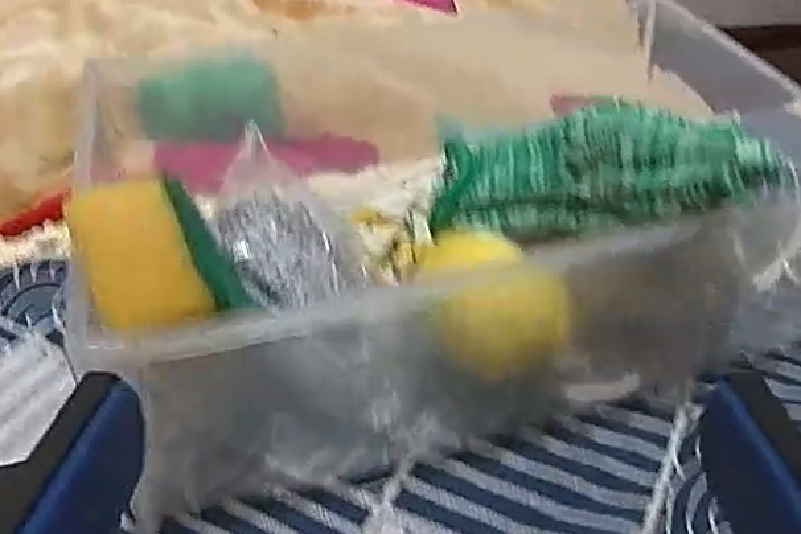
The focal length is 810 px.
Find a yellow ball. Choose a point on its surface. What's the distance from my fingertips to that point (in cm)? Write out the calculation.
Where the fingertips would meet: pixel (422, 379), depth: about 13.1 cm
Yellow ball: pixel (506, 324), depth: about 20.9 cm
Forward = object depth - fingertip depth = 20.9 - 13.1 = 7.8 cm
Right of the fingertips: about 2.2 cm
Down from the fingertips: about 0.6 cm
Distance = sqrt(forward^2 + right^2 + down^2) = sqrt(7.8^2 + 2.2^2 + 0.6^2) = 8.1 cm
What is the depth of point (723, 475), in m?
0.09
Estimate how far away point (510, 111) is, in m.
0.37
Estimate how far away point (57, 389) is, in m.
0.25
